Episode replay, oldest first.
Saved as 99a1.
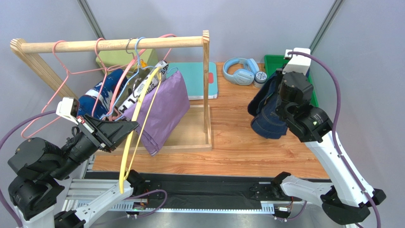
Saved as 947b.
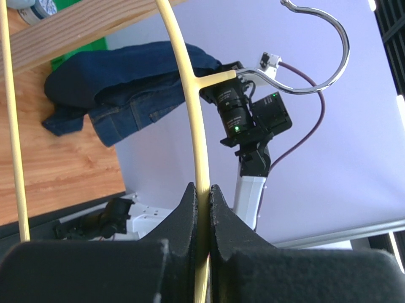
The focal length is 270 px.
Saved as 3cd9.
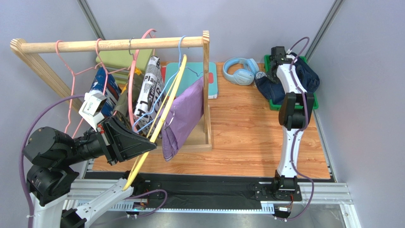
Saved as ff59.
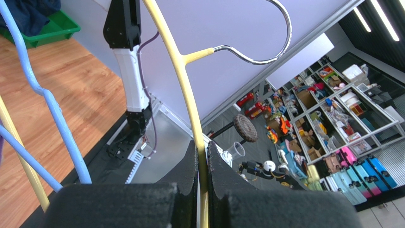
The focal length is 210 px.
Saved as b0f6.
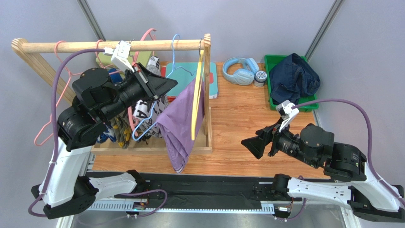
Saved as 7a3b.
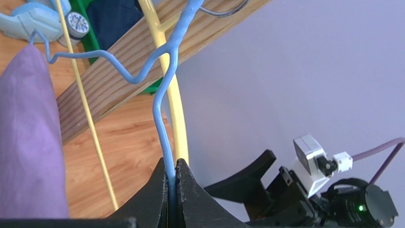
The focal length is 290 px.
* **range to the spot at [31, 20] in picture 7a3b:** 63 cm
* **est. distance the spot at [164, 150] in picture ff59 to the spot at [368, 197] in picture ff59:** 376 cm
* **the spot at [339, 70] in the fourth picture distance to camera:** 491 cm
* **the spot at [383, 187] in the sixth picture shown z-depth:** 73 cm
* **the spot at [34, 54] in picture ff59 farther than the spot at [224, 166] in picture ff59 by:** 57 cm
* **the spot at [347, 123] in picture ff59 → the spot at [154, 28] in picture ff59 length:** 442 cm
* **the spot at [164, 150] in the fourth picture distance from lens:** 83 cm
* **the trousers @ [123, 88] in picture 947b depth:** 65 cm
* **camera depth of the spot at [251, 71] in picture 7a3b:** 84 cm
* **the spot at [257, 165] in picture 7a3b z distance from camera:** 45 cm
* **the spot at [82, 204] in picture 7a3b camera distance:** 62 cm
